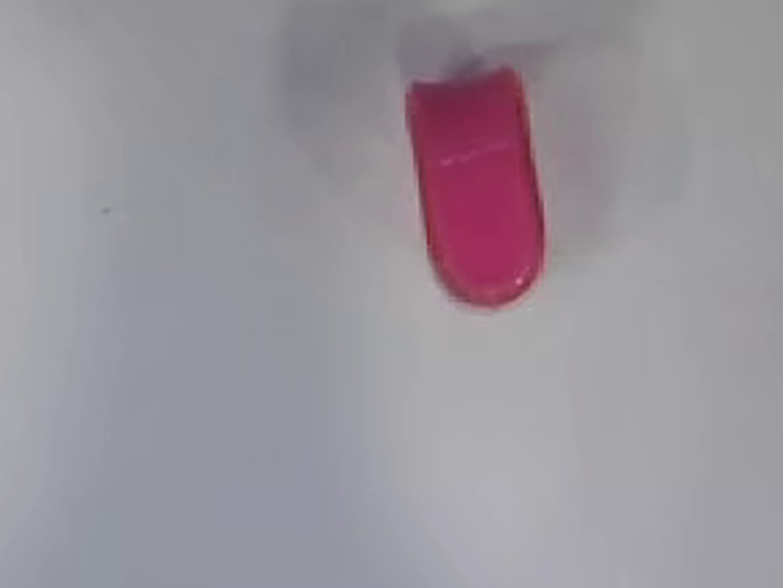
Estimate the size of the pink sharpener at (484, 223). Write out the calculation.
Real size ≈ 3.8 cm
Edge pixels: (462, 81), (497, 307)
Size in the image = √((497 − 462)² + (307 − 81)²) = 229 px
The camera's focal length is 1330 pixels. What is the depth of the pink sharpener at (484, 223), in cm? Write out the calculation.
Depth = focal length × real size ÷ size in the image = 1330 × 3.8 ÷ 229 = 22.1 cm
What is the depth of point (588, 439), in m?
0.252
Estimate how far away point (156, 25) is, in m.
0.238
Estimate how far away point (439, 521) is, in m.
0.257
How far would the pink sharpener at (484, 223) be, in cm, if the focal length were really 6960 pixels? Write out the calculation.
Depth = focal length × real size ÷ size in the image = 6960 × 3.8 ÷ 229 = 115.5 cm
